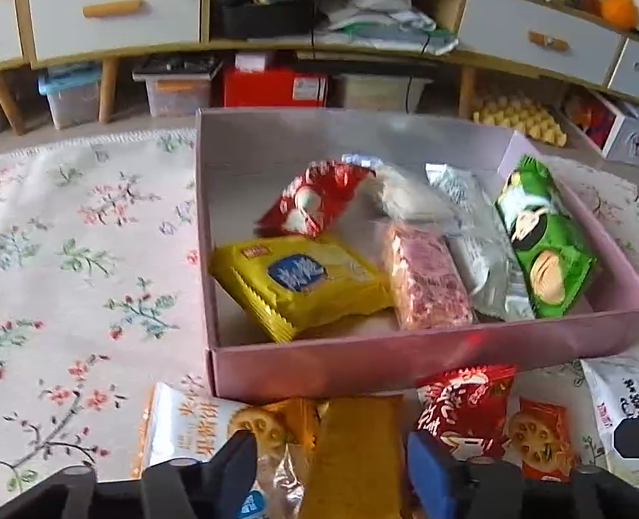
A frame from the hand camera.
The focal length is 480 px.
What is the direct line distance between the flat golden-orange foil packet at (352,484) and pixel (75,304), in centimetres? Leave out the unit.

17.6

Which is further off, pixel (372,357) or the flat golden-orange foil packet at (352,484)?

pixel (372,357)

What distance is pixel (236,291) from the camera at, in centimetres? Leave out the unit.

21.3

